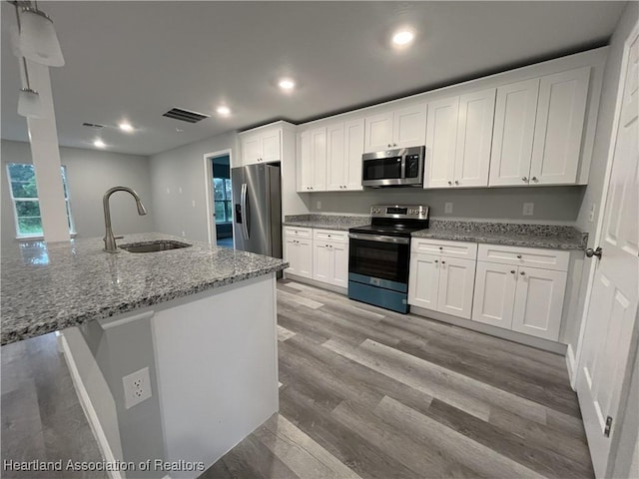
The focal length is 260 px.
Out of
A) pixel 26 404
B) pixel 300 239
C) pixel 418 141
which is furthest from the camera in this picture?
pixel 300 239

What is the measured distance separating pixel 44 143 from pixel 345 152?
112 inches

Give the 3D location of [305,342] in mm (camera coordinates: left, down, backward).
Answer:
(126, 902, -2271)

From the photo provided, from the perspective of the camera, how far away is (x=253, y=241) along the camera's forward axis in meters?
4.08

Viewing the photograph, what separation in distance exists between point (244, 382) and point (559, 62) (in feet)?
10.6

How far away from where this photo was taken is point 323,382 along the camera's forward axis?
1785 millimetres

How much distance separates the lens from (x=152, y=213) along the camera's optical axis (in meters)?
7.07

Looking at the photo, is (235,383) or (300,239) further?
(300,239)

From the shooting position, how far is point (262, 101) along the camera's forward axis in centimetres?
312

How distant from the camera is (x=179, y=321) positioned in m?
1.03

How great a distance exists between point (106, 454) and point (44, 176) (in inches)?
76.5

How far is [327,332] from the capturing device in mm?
2443

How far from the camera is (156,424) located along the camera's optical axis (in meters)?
1.01

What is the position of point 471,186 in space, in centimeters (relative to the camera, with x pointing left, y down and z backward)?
(-150, -52, -256)

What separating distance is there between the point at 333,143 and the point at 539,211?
241 cm

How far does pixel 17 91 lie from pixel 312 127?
10.8 ft

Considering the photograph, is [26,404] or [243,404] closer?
[243,404]

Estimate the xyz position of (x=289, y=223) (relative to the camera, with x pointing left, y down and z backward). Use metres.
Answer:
(0.46, -0.25, -3.92)

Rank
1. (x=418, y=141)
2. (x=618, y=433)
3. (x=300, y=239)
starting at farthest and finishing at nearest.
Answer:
(x=300, y=239), (x=418, y=141), (x=618, y=433)

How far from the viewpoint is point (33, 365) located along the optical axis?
202 centimetres

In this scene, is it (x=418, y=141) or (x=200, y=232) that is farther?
(x=200, y=232)

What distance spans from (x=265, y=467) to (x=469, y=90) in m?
3.28

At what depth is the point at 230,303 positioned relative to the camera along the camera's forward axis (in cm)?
120
